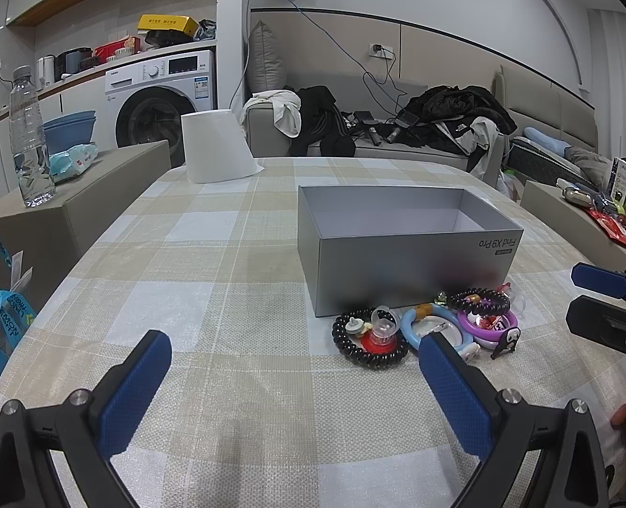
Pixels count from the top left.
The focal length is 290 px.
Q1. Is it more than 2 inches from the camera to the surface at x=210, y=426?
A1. yes

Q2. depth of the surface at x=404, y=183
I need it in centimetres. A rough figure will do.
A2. 48 centimetres

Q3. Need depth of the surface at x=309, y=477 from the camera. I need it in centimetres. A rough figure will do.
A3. 10 centimetres

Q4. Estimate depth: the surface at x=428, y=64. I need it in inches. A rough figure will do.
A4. 63 inches

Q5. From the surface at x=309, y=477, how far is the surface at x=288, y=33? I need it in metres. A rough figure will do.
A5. 2.01 metres

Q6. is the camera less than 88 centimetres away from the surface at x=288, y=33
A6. no

